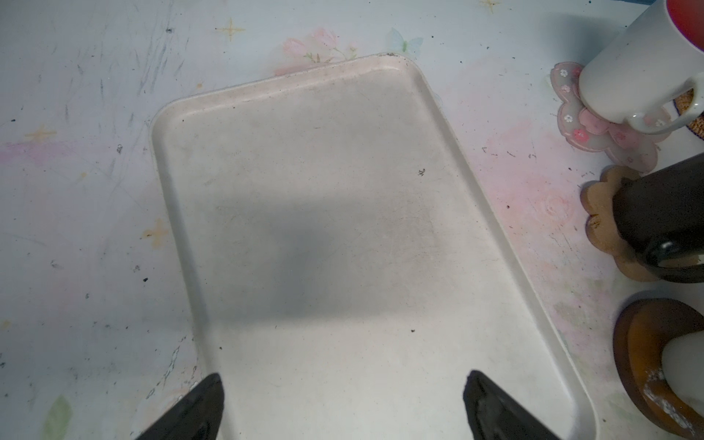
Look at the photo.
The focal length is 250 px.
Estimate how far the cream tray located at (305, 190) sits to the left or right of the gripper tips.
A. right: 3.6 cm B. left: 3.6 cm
B. left: 3.6 cm
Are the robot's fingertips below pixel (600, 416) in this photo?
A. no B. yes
A. no
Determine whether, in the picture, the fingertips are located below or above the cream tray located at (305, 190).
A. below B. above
A. below
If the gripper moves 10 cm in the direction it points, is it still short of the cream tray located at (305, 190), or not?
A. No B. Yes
B. Yes
